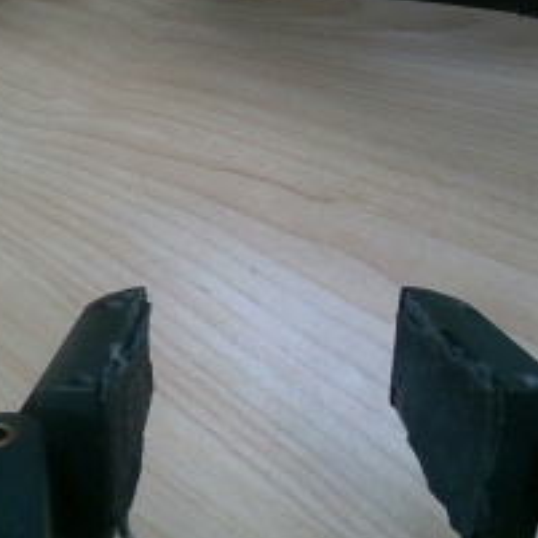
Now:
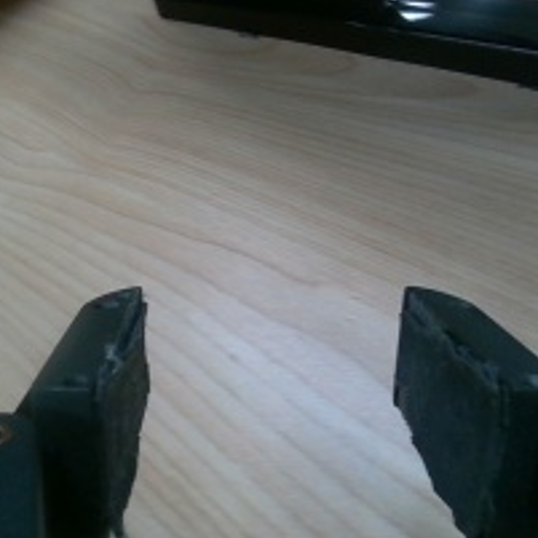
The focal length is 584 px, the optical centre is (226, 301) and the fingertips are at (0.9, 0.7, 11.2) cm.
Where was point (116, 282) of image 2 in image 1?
[134, 212]
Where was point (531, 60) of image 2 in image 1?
out of view
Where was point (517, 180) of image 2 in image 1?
[520, 99]
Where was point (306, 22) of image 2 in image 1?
out of view
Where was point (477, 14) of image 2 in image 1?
out of view
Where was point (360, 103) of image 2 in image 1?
[365, 39]
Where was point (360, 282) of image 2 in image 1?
[373, 197]
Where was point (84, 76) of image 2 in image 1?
[94, 28]
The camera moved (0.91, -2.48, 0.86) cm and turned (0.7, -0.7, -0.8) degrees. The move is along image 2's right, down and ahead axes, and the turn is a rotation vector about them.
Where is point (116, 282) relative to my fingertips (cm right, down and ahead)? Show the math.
Match in image 1: (134, 212)
Lens distortion: small
Corrected for the turn = (134, 212) rotated by (-0.7, 0.7, 0.8) degrees = (143, 218)
Disparity in y = 218 - 282 = -64 px
Pixels from centre = 218 - 301 = -83 px
Depth = (focal length · move down - pixels from centre · move ahead) / disparity = (584 · (-2.48) - (-83) · 0.86) / (-64) = (-1448.32 - (-71.38)) / (-64) = -1376.94 / (-64) = 21.5 cm
Right of the camera = (x - centre x) · depth / focal length = (116 - 226) · 21.5 / 584 = -4.0 cm
Down from the camera = (y - centre y) · depth / focal length = (282 - 301) · 21.5 / 584 = -0.7 cm
From the fingertips = (right, down, depth) - fingertips = (-4.0, -0.7, 21.5) - (0.9, 0.7, 11.2) = (-4.9, -1.4, 10.3) cm
Between the fingers? no
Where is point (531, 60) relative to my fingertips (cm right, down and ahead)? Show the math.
Match in image 1: out of view, so can't triangulate
Estimated depth ≈ 19.1 cm
Right of the camera ≈ 10.1 cm
Down from the camera ≈ -8.0 cm
From the fingertips = (right, down, depth) - fingertips = (10.1, -8.0, 19.1) - (0.9, 0.7, 11.2) = (9.2, -8.7, 7.9) cm
Between the fingers? no
